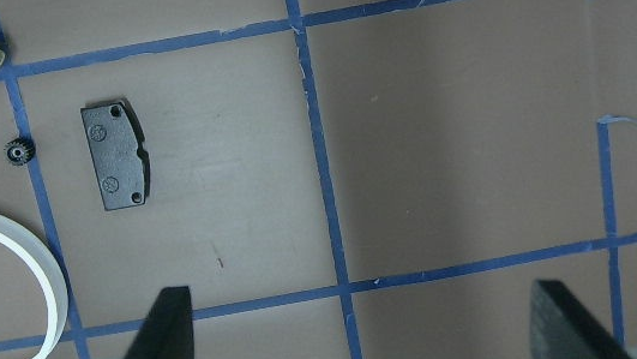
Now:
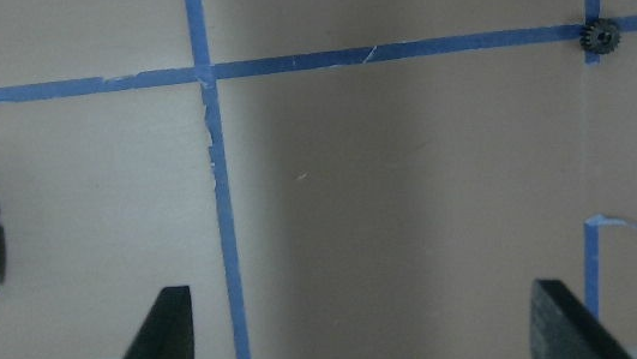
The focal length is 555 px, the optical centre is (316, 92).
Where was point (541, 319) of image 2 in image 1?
on the gripper
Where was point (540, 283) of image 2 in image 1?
on the gripper
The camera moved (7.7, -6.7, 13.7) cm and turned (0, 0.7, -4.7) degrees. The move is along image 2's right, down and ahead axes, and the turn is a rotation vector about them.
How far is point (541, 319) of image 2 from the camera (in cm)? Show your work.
Match in image 1: it moves with the camera, so can't triangulate
Estimated depth ≈ 13.8 cm
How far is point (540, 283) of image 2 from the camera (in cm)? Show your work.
Match in image 1: it moves with the camera, so can't triangulate
Estimated depth ≈ 14.0 cm
